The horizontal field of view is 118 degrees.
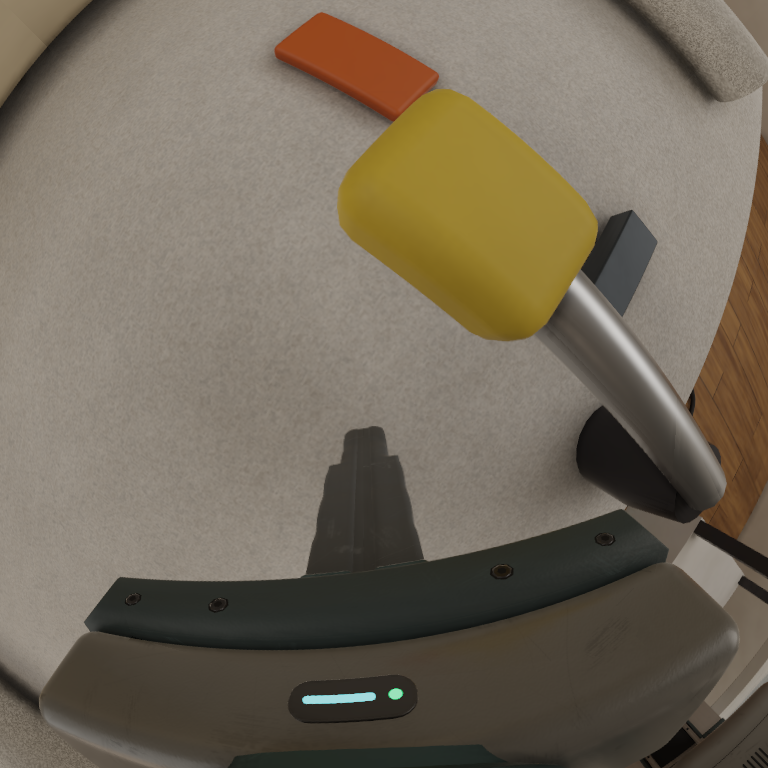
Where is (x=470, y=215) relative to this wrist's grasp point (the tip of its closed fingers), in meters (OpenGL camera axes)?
(0.037, 0.088, 0.098)

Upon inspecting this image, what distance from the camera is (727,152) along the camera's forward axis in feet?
0.916

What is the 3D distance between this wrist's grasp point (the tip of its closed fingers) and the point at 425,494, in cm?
9.6

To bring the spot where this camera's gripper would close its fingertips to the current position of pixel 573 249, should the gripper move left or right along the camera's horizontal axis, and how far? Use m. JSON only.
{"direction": "right", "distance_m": 0.077}

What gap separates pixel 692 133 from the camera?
268 millimetres

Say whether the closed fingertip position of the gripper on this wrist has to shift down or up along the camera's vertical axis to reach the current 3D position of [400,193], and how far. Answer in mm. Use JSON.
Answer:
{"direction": "up", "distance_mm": 94}

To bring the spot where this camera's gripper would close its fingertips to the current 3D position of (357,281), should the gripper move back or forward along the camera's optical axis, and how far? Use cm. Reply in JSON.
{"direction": "forward", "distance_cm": 4.1}

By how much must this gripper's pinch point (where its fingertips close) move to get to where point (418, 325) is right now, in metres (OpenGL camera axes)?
(0.033, 0.076, -0.052)

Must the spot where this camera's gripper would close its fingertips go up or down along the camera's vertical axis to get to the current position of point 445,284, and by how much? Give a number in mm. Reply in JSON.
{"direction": "up", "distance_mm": 68}

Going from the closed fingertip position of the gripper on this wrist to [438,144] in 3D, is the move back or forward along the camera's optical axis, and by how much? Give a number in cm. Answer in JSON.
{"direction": "back", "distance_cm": 10.3}

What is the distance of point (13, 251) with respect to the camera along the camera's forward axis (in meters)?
0.195

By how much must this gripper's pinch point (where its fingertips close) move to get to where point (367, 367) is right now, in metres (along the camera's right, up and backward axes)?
(-0.002, 0.047, -0.051)

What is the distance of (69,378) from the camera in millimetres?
223

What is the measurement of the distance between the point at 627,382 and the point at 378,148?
0.453 feet

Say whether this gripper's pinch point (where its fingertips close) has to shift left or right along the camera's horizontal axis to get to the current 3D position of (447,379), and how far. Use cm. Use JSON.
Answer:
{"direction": "right", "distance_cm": 5.5}

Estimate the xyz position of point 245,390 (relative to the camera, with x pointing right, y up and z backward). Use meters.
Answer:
(-0.096, -0.004, -0.246)

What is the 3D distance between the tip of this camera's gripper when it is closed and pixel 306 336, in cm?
9.0

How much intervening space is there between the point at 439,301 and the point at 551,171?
2.60 inches

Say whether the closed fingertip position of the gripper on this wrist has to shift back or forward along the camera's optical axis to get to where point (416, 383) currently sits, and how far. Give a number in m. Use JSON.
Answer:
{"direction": "forward", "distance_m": 0.058}
